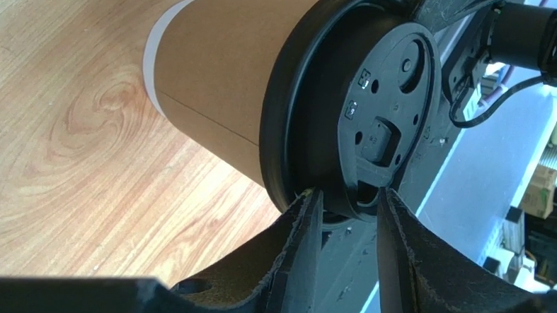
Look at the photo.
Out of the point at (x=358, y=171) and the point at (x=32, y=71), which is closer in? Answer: Measured from the camera, the closer of the point at (x=358, y=171) and the point at (x=32, y=71) is the point at (x=358, y=171).
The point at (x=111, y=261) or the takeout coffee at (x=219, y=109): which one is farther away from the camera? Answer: Of the point at (x=111, y=261) and the takeout coffee at (x=219, y=109), the camera is farther from the point at (x=111, y=261).
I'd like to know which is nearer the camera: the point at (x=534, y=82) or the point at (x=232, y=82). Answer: Between the point at (x=534, y=82) and the point at (x=232, y=82), the one closer to the camera is the point at (x=232, y=82).
